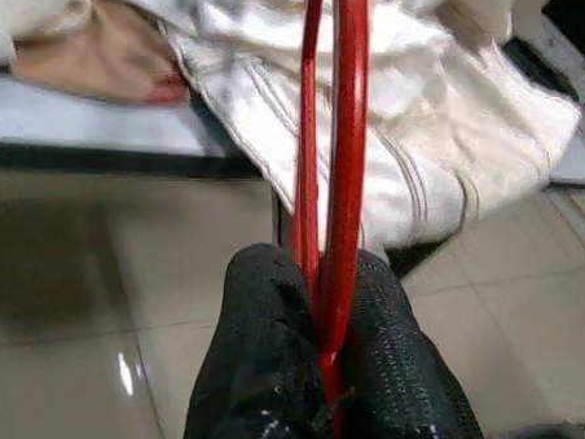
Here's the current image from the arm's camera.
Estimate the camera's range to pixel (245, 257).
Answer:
Roughly 8 centimetres from the viewpoint.
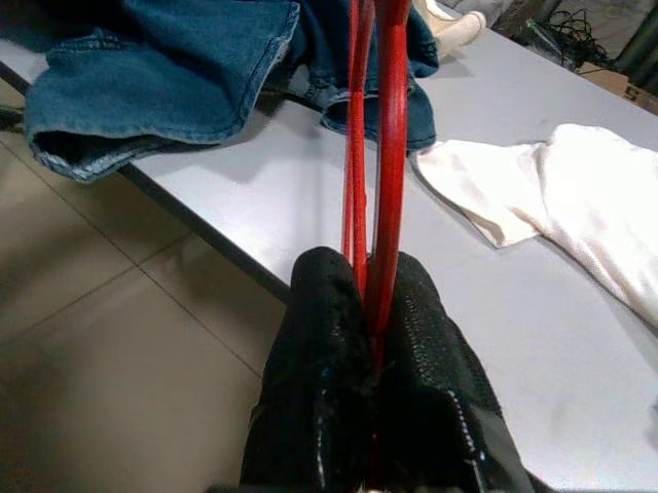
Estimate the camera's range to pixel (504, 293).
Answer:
Roughly 27 centimetres from the viewpoint.
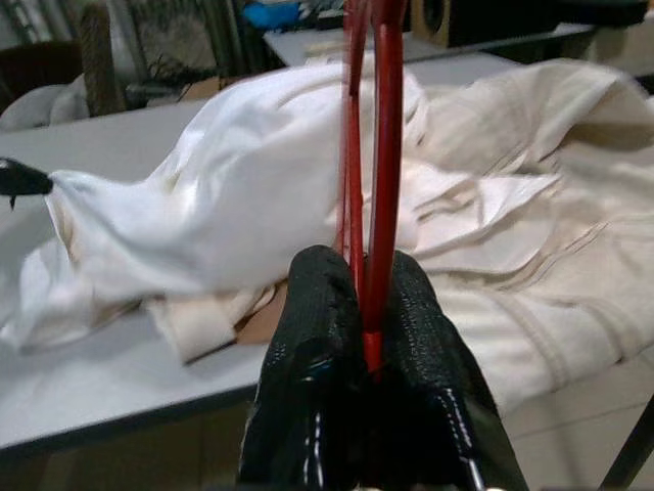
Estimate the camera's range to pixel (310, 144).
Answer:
Roughly 27 centimetres from the viewpoint.
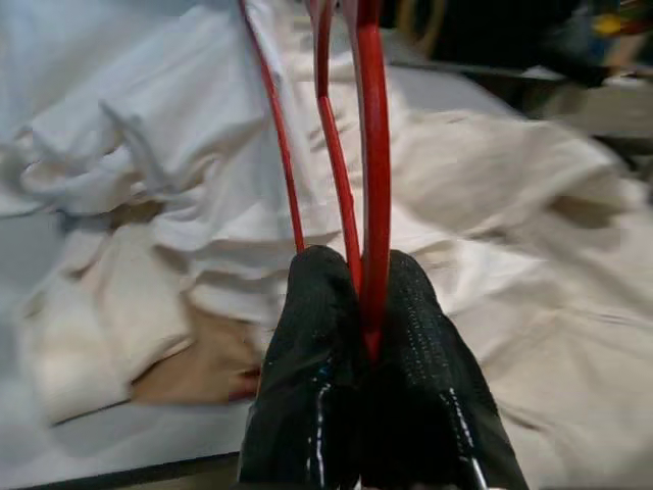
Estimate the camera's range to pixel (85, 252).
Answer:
Roughly 26 centimetres from the viewpoint.
